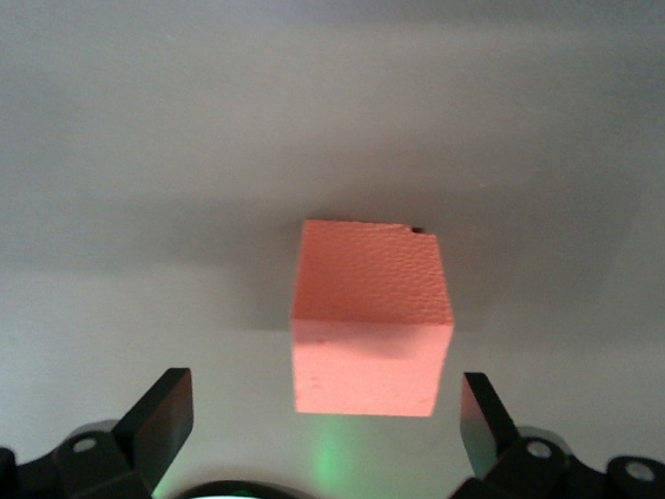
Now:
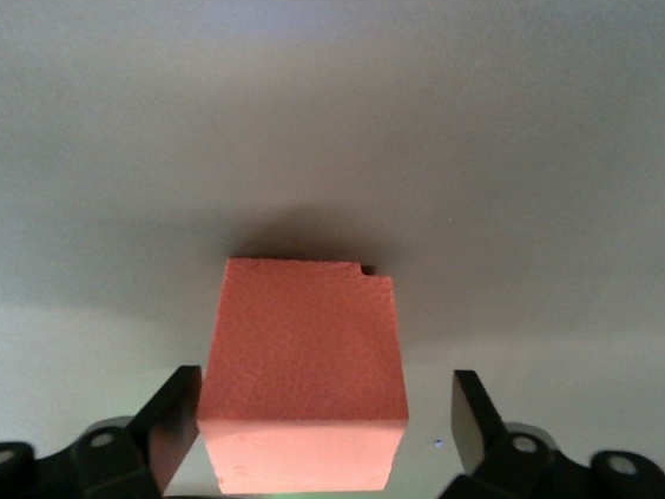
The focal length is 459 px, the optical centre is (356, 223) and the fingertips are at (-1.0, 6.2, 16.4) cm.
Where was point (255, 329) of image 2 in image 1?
[331, 265]
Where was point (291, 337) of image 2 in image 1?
[359, 271]
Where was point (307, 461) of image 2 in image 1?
[369, 372]
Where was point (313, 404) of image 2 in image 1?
[378, 313]
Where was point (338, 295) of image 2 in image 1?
[394, 245]
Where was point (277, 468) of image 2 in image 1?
[344, 382]
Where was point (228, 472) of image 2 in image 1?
[305, 384]
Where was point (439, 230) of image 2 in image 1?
[474, 196]
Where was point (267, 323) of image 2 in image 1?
[339, 262]
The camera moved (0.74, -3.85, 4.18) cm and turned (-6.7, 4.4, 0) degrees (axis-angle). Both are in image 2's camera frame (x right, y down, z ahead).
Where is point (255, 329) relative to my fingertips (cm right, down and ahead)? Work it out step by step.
Match in image 1: (331, 265)
Lens distortion: small
Corrected for the turn = (331, 265) rotated by (6.7, -4.4, 0) degrees = (296, 211)
Disparity in y = 211 - 329 = -118 px
Pixels from centre = 211 - 223 = -12 px
Depth = (focal length × move down - pixels from centre × move ahead) / disparity = (459 × (-3.85) - (-12) × 4.18) / (-118) = (-1767.15 - (-50.16)) / (-118) = -1716.99 / (-118) = 14.6 cm
Right of the camera = (x - centre x) × depth / focal length = (255 - 356) × 14.6 / 459 = -3.2 cm
Down from the camera = (y - centre y) × depth / focal length = (329 - 223) × 14.6 / 459 = 3.4 cm
Offset = (right, down, depth) - fingertips = (-3.2, 3.4, 14.6) - (-1.0, 6.2, 16.4) = (-2.2, -2.8, -1.8) cm
Between the fingers? no
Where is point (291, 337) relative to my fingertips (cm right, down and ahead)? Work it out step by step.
Match in image 1: (359, 271)
Lens distortion: small
Corrected for the turn = (359, 271) rotated by (6.7, -4.4, 0) degrees = (324, 217)
Disparity in y = 217 - 337 = -120 px
Pixels from centre = 217 - 223 = -6 px
Depth = (focal length × move down - pixels from centre × move ahead) / disparity = (459 × (-3.85) - (-6) × 4.18) / (-120) = (-1767.15 - (-25.08)) / (-120) = -1742.07 / (-120) = 14.5 cm
Right of the camera = (x - centre x) × depth / focal length = (291 - 356) × 14.5 / 459 = -2.1 cm
Down from the camera = (y - centre y) × depth / focal length = (337 - 223) × 14.5 / 459 = 3.6 cm
Offset = (right, down, depth) - fingertips = (-2.1, 3.6, 14.5) - (-1.0, 6.2, 16.4) = (-1.1, -2.6, -1.9) cm
Between the fingers? no
